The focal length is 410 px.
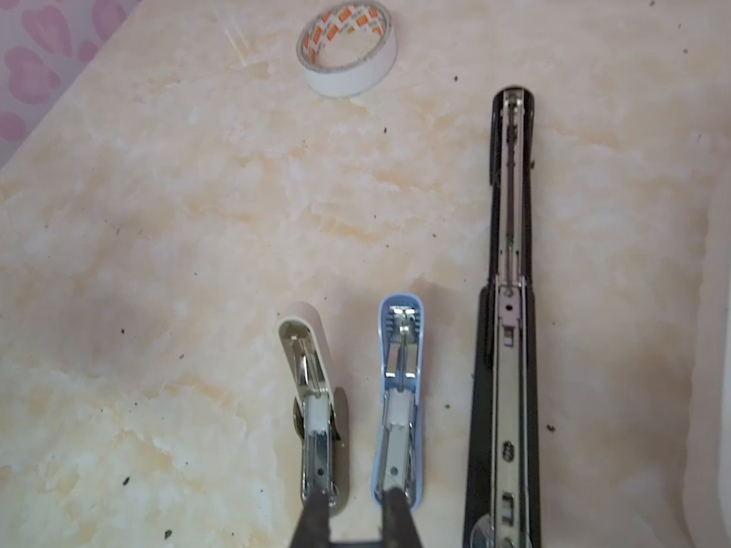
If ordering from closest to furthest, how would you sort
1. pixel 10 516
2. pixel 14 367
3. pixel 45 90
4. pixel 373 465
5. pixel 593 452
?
pixel 593 452 → pixel 373 465 → pixel 10 516 → pixel 14 367 → pixel 45 90

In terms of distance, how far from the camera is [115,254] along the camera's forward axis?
0.359 meters

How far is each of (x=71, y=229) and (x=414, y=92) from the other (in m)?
0.345

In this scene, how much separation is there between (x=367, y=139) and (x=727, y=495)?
29.3 centimetres

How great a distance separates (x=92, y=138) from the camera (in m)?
0.442

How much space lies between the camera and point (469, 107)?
331 mm

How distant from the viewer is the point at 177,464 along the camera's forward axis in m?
0.265

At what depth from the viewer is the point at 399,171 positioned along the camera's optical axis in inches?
12.67

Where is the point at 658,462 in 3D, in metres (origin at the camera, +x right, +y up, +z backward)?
(0.145, -0.088, -0.208)

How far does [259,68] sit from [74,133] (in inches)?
9.07

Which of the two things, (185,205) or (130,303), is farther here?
(185,205)

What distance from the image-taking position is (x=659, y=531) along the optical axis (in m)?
0.196

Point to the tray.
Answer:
(720,356)

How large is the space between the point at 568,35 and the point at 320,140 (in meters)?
0.215

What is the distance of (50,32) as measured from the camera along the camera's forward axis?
0.540m

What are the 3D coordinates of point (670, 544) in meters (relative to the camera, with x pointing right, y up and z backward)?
(0.141, -0.118, -0.194)

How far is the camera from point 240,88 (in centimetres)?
41.4

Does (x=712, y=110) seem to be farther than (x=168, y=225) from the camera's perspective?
No
